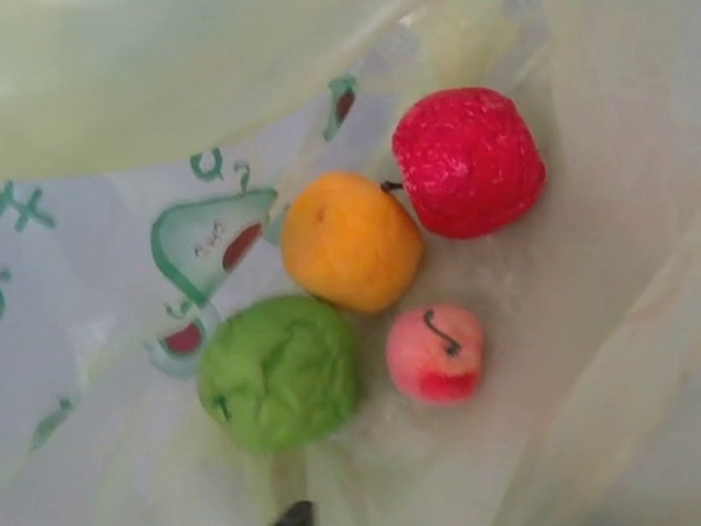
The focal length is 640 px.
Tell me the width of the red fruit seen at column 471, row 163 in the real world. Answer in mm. About 57 millimeters across.
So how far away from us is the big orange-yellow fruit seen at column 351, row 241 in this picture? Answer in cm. It's 27.4 centimeters away.
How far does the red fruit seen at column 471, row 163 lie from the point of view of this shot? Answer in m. It's roughly 0.256 meters from the lens.
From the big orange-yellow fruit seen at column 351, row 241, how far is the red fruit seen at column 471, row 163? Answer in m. Somewhere around 0.061 meters.
